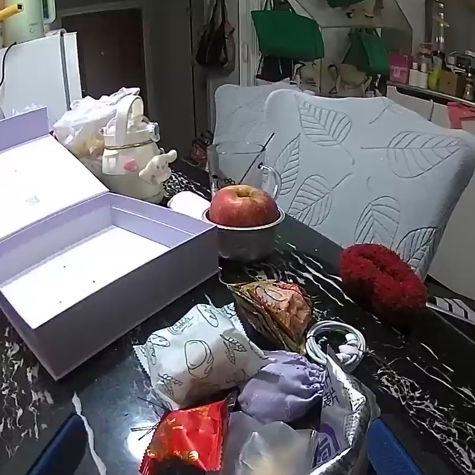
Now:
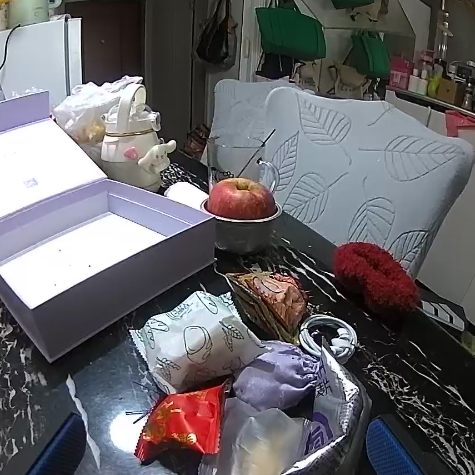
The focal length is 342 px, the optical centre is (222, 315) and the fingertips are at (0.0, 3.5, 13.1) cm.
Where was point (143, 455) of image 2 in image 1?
[147, 472]
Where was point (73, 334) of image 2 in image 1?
[78, 351]
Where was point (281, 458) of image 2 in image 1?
[286, 472]
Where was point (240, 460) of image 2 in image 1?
out of view
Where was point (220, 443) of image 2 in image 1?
[222, 460]
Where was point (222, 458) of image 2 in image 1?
[225, 474]
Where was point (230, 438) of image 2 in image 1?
[234, 454]
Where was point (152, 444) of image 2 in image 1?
[156, 461]
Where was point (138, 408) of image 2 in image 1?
[144, 424]
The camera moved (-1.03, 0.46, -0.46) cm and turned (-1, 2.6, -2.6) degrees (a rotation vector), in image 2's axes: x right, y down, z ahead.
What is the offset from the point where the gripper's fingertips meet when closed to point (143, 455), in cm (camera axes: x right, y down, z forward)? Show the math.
Same point in image 1: (147, 472)
Lens distortion: significant, but it mostly cancels in the depth
Without the rotation = (147, 472) rotated by (1, -2.6, 2.6) degrees = (124, 463)
Parallax in x = 124 - 143 = -19 px
Pixels from centre = 124 - 222 = -98 px
Depth = (focal length · move right - pixels from centre · move ahead) / parallax = (342 · (-1.03) - (-98) · (-0.46)) / (-19) = (-352.26 - 45.08) / (-19) = -397.34 / (-19) = 20.9 cm
Right of the camera ≈ -5.3 cm
Down from the camera ≈ 9.3 cm
Offset = (right, down, depth) - fingertips = (-5.3, 9.3, 20.9) - (0.0, 3.5, 13.1) = (-5.3, 5.8, 7.8) cm
Between the fingers? no
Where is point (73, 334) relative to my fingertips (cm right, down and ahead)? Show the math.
Same point in image 1: (78, 351)
Lens distortion: significant, but it mostly cancels in the depth
Without the rotation = (78, 351) rotated by (1, -2.6, 2.6) degrees = (58, 339)
Parallax in x = 58 - 73 = -15 px
Pixels from centre = 58 - 222 = -164 px
Depth = (focal length · move right - pixels from centre · move ahead) / parallax = (342 · (-1.03) - (-164) · (-0.46)) / (-15) = (-352.26 - 75.44) / (-15) = -427.7 / (-15) = 28.5 cm
Right of the camera ≈ -13.3 cm
Down from the camera ≈ 1.7 cm
Offset = (right, down, depth) - fingertips = (-13.3, 1.7, 28.5) - (0.0, 3.5, 13.1) = (-13.3, -1.8, 15.4) cm
Between the fingers? no
